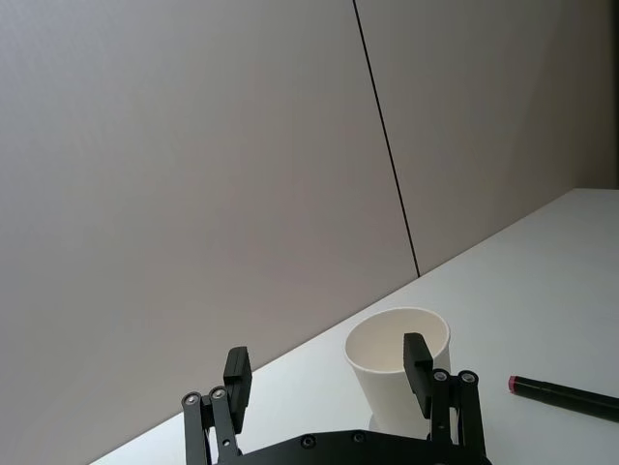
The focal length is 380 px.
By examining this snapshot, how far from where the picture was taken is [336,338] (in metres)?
0.535

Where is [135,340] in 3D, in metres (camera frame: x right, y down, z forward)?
(-0.205, 0.132, 0.442)

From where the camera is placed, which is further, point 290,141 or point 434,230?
point 434,230

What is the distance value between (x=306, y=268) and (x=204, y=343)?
0.537ft

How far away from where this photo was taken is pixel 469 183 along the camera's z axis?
2.117 feet

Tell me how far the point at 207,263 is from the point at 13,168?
0.217 m

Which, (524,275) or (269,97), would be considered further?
(524,275)

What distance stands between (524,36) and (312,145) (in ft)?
1.482

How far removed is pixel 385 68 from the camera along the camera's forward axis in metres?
0.541

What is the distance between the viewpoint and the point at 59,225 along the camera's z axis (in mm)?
393

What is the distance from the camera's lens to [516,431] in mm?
322

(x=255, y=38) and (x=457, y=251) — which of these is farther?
(x=457, y=251)

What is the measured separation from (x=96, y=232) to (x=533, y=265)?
586mm

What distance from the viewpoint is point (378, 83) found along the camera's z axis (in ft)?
1.772

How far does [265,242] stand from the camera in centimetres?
49.9

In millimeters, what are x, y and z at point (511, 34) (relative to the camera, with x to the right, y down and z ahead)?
(338, -326, 638)

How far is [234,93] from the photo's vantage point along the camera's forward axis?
0.455 meters
